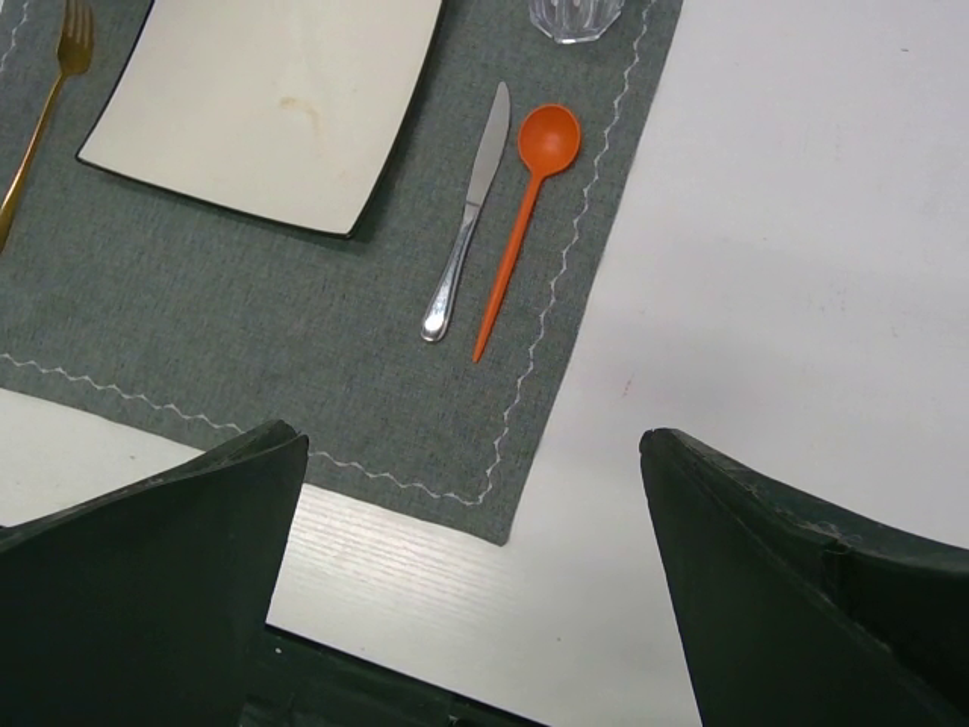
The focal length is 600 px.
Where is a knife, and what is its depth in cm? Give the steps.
Position in the image: (495, 129)
Opposite edges: (429, 342), (508, 93)
Size in the image = sqrt((508 - 429)**2 + (342 - 93)**2) = 261 px
Real size ~ 18.1 cm
Depth = focal length * real size / size in the image = 600 * 18.1 / 261 = 41.6 cm
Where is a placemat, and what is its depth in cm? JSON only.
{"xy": [173, 317], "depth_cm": 40.9}
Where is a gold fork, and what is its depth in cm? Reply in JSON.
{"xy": [76, 46], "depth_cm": 44.3}
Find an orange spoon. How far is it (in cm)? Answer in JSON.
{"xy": [550, 137], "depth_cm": 39.4}
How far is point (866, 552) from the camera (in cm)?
7.0
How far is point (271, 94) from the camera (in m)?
0.416
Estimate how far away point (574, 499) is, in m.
0.372
